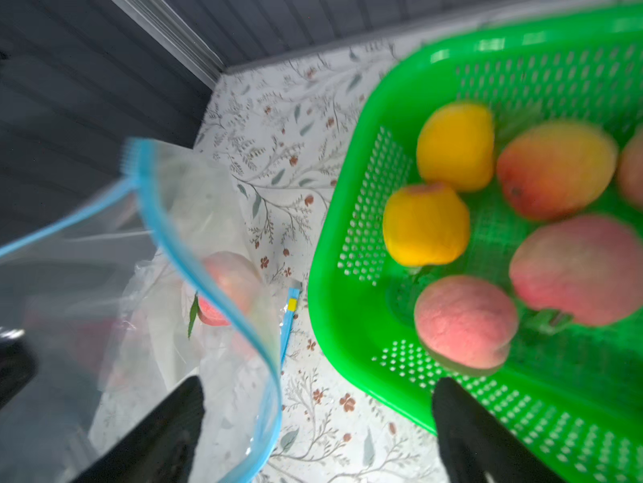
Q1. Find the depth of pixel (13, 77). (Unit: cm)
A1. 38.7

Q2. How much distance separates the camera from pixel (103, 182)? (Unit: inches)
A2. 19.5

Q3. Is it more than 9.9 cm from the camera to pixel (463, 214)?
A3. yes

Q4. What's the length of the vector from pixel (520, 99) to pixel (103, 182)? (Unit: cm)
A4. 63.0

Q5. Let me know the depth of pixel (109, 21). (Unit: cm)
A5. 46.1

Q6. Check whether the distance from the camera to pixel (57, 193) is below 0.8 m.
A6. yes

